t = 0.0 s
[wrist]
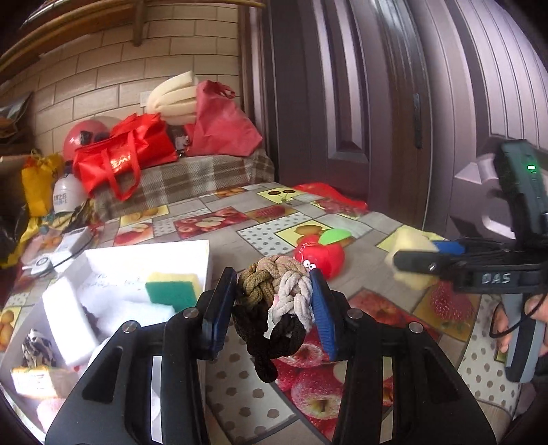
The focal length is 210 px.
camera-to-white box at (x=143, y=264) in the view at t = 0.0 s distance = 280 millimeters
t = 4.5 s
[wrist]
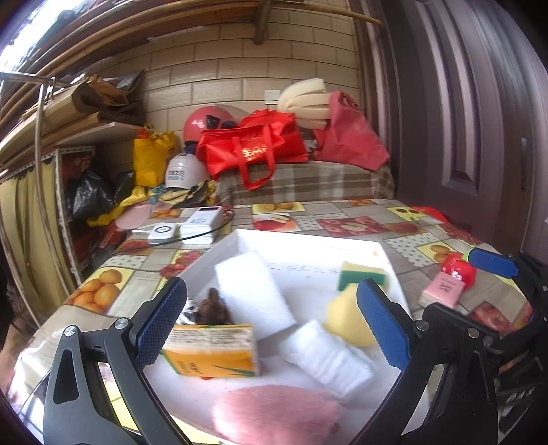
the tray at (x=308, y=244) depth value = 337 millimeters
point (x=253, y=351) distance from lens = 130 millimeters
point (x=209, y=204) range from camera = 837 millimeters
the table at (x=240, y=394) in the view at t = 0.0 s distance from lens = 128 millimeters
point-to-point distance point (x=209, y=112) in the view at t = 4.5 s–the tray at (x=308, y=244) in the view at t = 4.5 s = 760 millimeters
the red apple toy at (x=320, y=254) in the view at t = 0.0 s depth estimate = 251 millimeters
